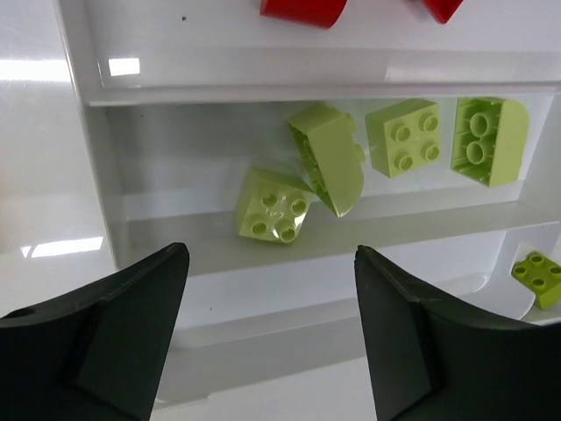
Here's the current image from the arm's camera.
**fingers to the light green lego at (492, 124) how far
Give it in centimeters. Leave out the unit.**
13.7

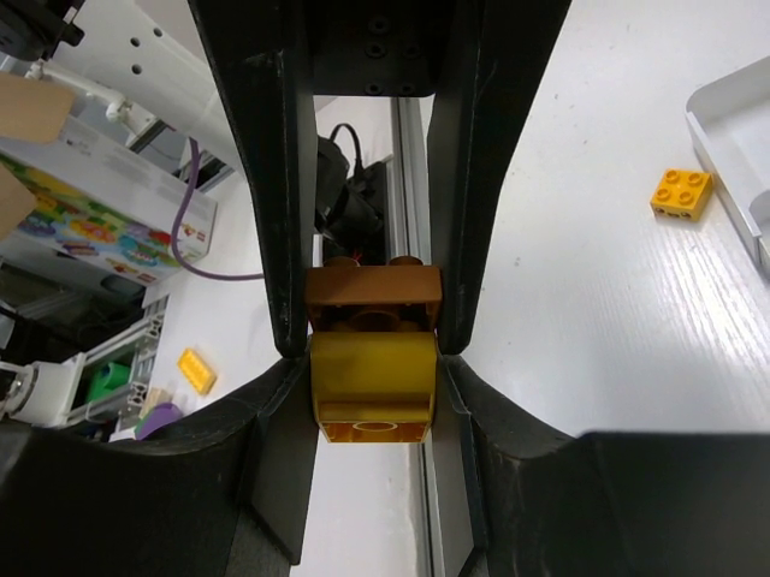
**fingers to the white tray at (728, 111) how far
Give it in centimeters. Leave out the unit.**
37.7

